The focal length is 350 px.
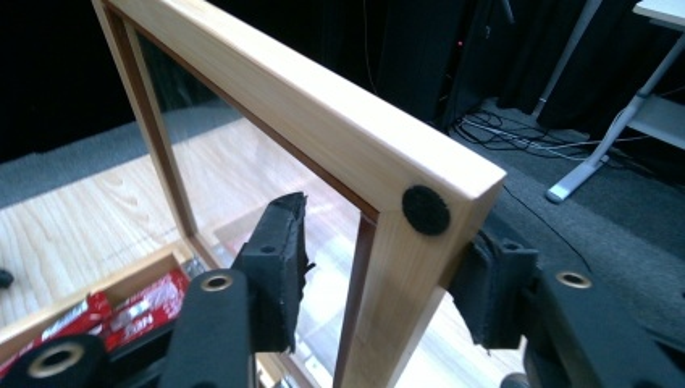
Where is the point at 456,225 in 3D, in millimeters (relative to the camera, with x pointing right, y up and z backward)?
(20, -6, -62)

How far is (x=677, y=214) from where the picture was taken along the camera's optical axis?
1.483 meters

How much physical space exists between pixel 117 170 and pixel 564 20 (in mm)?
1938

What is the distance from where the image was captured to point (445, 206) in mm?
62

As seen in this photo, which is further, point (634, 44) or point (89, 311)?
point (634, 44)

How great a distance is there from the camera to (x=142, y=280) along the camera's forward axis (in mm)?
307

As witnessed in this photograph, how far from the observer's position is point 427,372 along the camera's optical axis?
12.92 inches

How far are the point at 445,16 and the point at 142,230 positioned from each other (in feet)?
4.331

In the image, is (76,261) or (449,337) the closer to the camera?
(449,337)

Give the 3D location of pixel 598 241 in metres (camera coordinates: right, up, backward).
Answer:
(0.982, -0.183, -1.333)

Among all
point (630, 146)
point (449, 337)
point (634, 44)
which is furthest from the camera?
point (630, 146)

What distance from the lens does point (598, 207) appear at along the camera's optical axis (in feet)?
4.831

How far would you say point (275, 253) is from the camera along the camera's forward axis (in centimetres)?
7.1

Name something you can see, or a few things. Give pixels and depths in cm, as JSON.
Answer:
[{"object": "round black bumper", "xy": [425, 210], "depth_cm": 6.5}]

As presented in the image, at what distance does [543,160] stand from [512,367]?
5.243ft

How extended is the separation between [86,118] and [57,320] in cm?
135.2

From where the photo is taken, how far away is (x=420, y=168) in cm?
6.2

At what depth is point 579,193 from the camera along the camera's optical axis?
153.2cm
